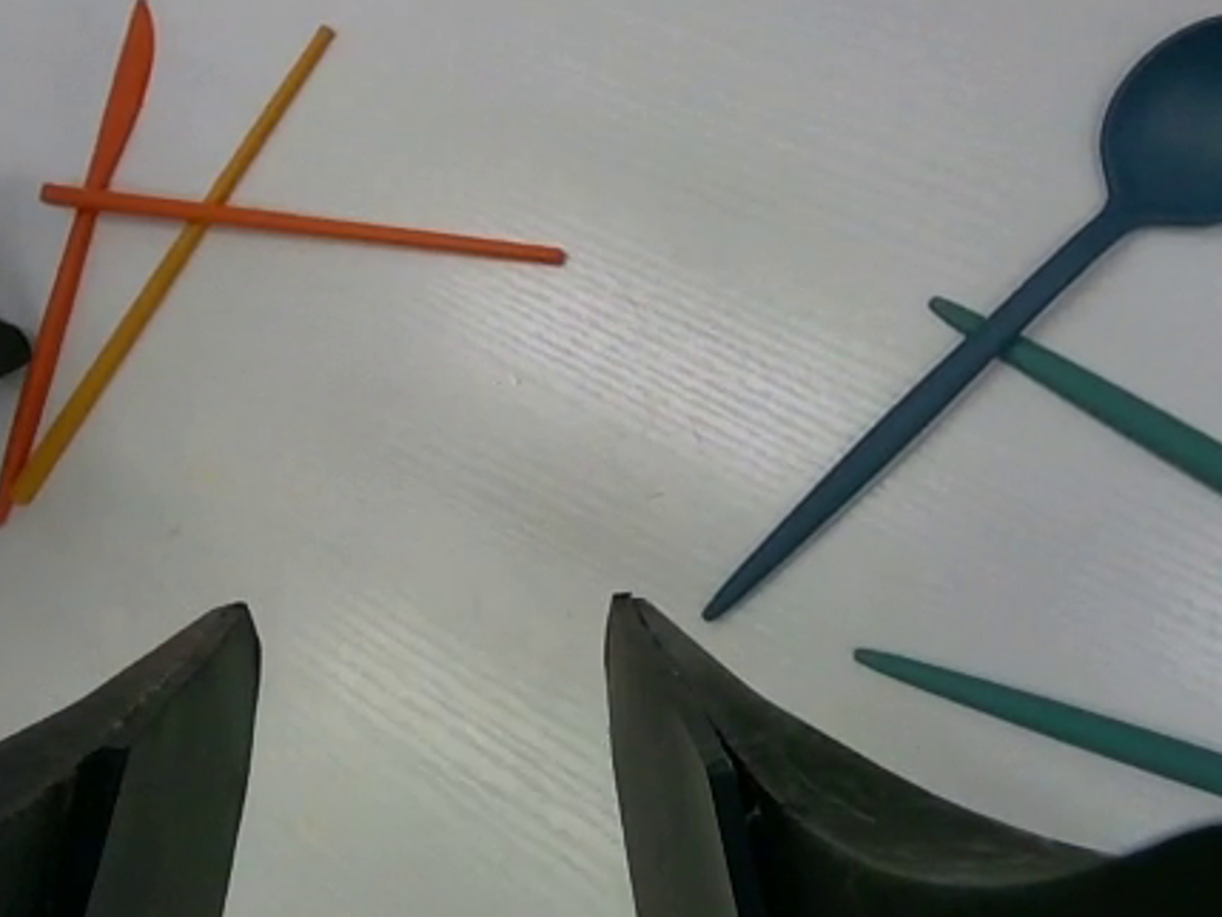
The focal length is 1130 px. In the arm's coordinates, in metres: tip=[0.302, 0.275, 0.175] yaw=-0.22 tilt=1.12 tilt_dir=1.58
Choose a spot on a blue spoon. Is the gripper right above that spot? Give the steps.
Blue spoon: at (1092, 249)
Where the gripper would land: (712, 658)
Gap right in the picture ≈ 0.092 m
Gap up in the picture ≈ 0.086 m
Picture right, in the arm's axes = (cos(yaw), sin(yaw)) = (cos(-0.22), sin(-0.22)) = (0.976, -0.218)
Picture up, in the arm's axes = (-sin(yaw), cos(yaw)) = (0.218, 0.976)
Move = gap right * picture right + gap up * picture up = 0.092 * (0.976, -0.218) + 0.086 * (0.218, 0.976) = (0.109, 0.064) m
Target = tip + move = (0.302, 0.275) + (0.109, 0.064) = (0.411, 0.339) m
Distance to move = sqrt(0.109^2 + 0.064^2) = 0.126 m
Lined up (within 0.02 m)? 0.126 >= 0.02, so no
